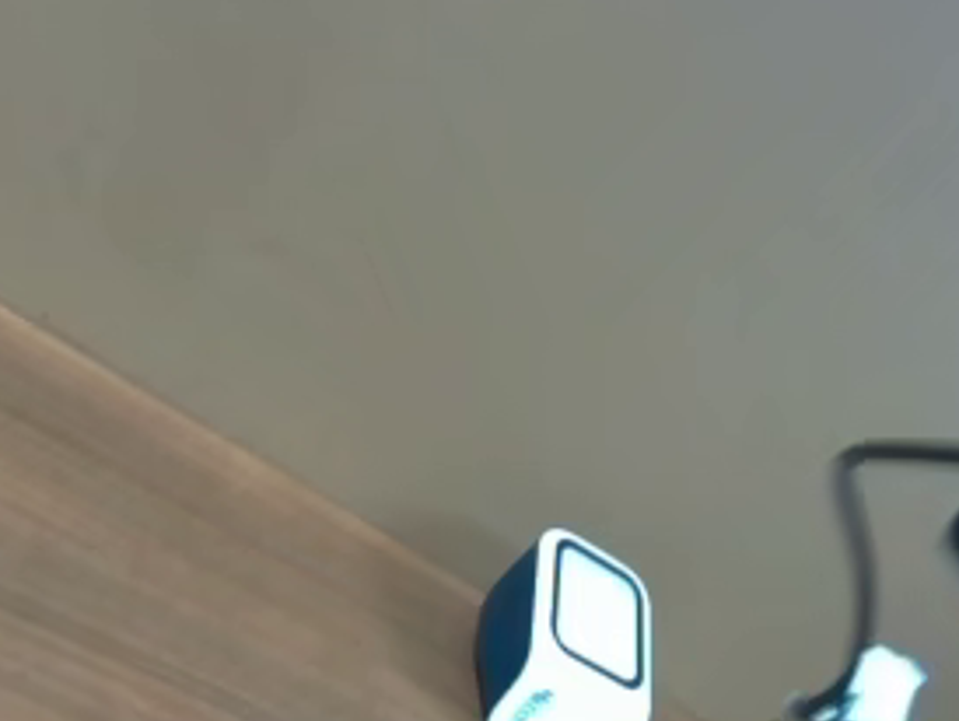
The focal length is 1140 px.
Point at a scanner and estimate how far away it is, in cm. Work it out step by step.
Location: (568, 659)
Edges: (477, 658), (652, 658)
Size in pixels = 652 - 477 = 175 px
Physical size ~ 10.1 cm
Depth = focal length * physical size / size in pixels = 1140 * 10.1 / 175 = 65.8 cm
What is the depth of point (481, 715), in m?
0.646
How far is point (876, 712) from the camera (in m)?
0.393
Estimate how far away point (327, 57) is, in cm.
58.6
